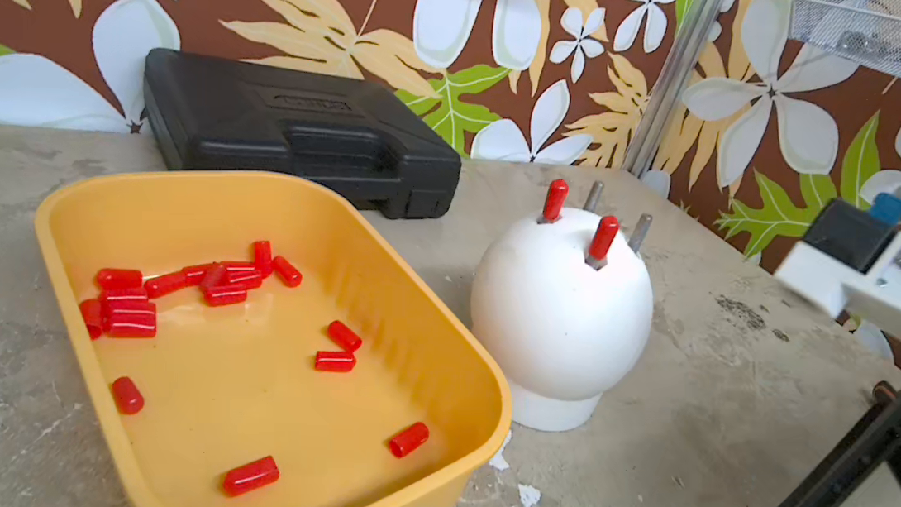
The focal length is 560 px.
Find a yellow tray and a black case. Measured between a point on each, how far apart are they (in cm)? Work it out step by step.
Yellow tray: at (240, 399), depth ≈ 29.5 cm
Black case: at (234, 113), depth ≈ 42.9 cm
Offset in the image plane ≈ 19.1 cm
Depth offset = 42.9 − 29.5 = 13.4 cm
Distance = √(offset in the image plane² + depth offset²) = √(19.1² + 13.4²) = 23.3 cm
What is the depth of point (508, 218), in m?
0.601
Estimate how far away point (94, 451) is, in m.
0.251
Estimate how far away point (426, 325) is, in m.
0.314
